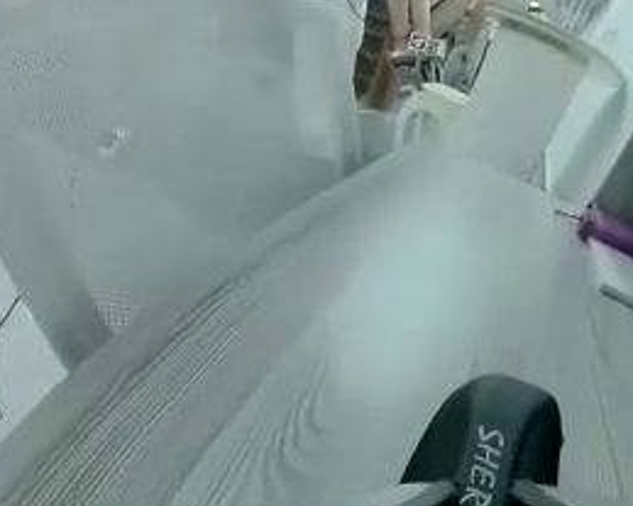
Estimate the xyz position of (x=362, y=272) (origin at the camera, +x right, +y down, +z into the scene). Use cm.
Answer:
(3.7, 1.6, 31.0)

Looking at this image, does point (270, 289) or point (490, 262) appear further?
point (490, 262)

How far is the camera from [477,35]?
10.899ft

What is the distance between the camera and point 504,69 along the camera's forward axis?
3.032 feet

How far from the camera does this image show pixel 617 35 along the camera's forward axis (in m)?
1.008

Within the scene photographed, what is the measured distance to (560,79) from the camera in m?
0.857

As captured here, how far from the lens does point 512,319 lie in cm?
28.4

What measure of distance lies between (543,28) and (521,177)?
47.4cm

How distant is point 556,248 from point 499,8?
82.6cm

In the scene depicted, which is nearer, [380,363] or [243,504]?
[243,504]

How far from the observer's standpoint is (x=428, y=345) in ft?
0.816

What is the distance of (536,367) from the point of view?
23.7 centimetres

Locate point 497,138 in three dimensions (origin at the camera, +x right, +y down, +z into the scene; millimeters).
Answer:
(516, -369, 1022)

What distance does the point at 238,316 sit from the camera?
25.1 centimetres

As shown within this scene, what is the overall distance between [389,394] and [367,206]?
240 millimetres

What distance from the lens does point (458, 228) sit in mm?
407

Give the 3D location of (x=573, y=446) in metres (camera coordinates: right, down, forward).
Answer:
(0.157, 0.128, 0.179)

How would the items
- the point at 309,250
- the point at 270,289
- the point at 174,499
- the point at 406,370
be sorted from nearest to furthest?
the point at 174,499, the point at 406,370, the point at 270,289, the point at 309,250

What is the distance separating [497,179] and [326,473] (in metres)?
0.570

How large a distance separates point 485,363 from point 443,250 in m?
0.150

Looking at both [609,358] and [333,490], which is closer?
[333,490]

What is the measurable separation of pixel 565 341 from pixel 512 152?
0.934m

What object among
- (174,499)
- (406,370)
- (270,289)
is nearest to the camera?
(174,499)
